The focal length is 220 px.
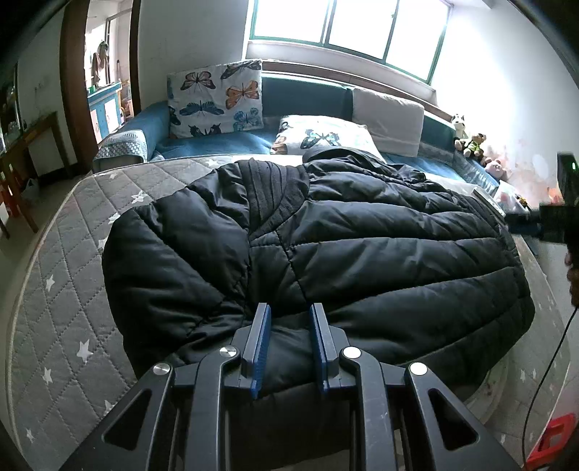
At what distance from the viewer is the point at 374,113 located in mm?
1255

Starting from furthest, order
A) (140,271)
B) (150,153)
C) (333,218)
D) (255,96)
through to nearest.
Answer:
(255,96) → (150,153) → (333,218) → (140,271)

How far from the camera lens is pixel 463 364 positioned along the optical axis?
0.12m

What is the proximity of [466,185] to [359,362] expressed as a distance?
2.400 ft

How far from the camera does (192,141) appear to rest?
1063 mm

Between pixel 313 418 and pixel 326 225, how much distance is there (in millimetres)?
121

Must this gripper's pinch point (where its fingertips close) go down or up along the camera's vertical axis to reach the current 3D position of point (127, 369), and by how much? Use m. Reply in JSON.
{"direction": "down", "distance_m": 0.072}

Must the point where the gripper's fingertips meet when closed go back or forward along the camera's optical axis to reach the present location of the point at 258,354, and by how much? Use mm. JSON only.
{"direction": "back", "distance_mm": 50}

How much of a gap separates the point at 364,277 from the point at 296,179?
9.8 cm

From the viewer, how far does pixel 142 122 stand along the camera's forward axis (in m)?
0.80

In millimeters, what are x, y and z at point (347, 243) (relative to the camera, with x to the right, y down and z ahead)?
(39, -5, 148)

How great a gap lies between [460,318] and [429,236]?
0.271ft

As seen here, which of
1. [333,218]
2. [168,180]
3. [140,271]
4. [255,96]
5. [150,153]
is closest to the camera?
[140,271]

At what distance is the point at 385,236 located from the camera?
0.16 metres

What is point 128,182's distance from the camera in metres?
0.30

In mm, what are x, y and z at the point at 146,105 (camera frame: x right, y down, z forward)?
(-1030, -1047, 1111)

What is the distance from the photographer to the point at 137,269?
0.341 feet

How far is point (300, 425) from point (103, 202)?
0.39 meters

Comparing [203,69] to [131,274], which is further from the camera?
[203,69]

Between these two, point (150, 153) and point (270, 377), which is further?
point (150, 153)

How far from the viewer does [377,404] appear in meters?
0.05

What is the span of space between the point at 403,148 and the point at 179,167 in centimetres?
159.0

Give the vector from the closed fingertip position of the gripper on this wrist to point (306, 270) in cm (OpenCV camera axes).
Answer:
(1.1, -2.3, 0.3)

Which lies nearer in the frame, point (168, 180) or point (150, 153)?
point (168, 180)

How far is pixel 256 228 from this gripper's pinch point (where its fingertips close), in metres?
0.06

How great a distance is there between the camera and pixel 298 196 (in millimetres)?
169

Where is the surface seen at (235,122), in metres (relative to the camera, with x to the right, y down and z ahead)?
(-0.324, -0.778, 1.167)
